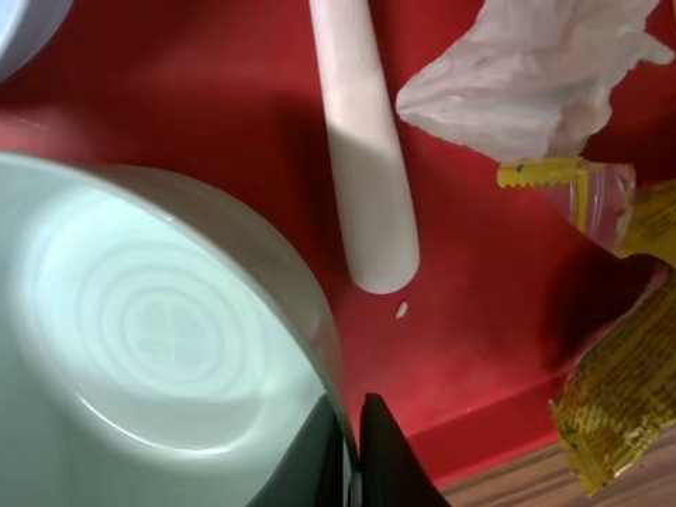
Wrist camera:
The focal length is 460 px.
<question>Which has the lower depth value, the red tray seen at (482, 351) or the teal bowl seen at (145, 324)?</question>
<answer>I'd say the teal bowl.</answer>
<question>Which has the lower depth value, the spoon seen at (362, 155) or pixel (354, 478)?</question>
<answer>I'd say pixel (354, 478).</answer>
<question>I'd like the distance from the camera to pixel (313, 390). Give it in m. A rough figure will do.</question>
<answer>Maybe 0.12m.</answer>
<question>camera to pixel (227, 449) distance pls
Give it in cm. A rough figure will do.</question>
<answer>Close to 13cm.</answer>
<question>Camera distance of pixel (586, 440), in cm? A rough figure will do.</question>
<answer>About 13cm.</answer>
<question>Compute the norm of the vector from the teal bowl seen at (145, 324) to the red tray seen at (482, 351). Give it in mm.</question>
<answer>Roughly 110mm in a straight line.</answer>
